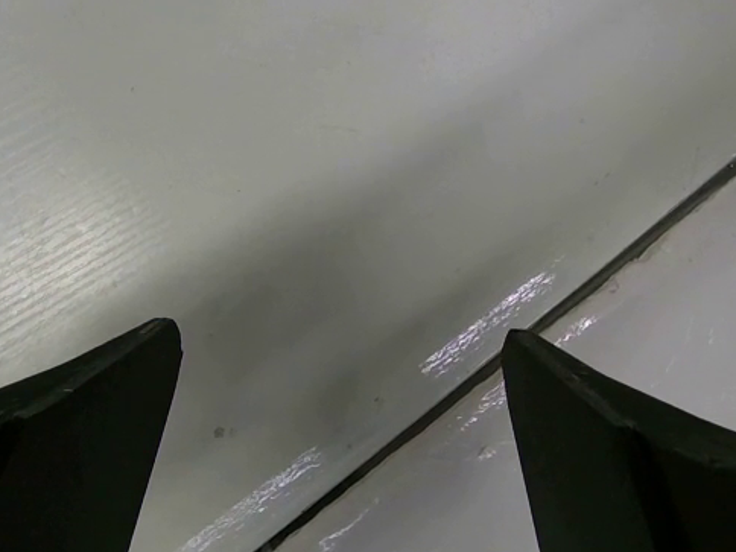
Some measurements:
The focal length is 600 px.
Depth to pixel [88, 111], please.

202 mm

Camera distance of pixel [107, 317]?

204 mm

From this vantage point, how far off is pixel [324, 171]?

228 mm

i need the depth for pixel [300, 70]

226 mm

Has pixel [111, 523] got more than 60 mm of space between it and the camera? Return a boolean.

True

